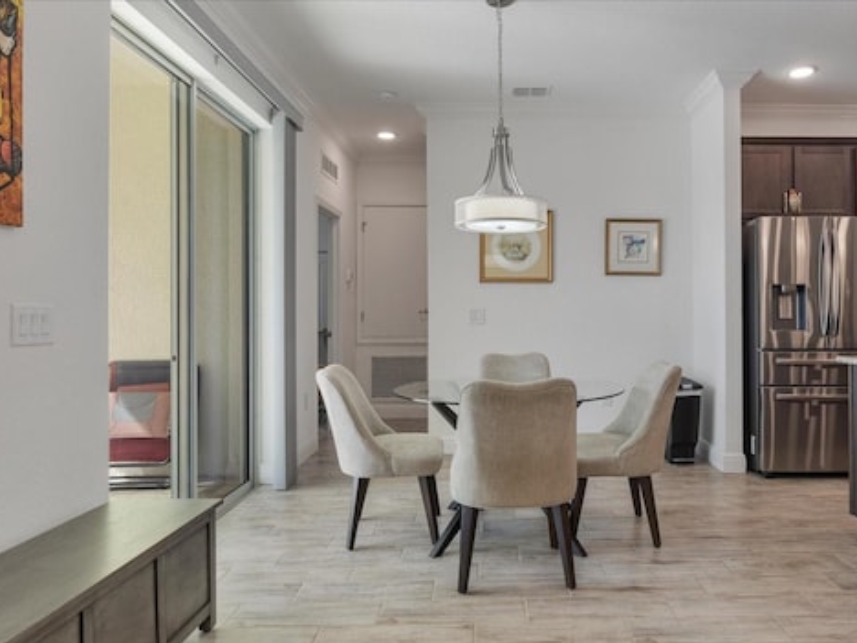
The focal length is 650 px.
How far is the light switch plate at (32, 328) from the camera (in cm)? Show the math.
Opposite edges: (9, 325), (53, 325)
Physical size: about 12.4 cm
Apparent size = 53 - 9 = 44 px
Distance = focal length * physical size / apparent size = 650 * 12.4 / 44 = 183.2 cm
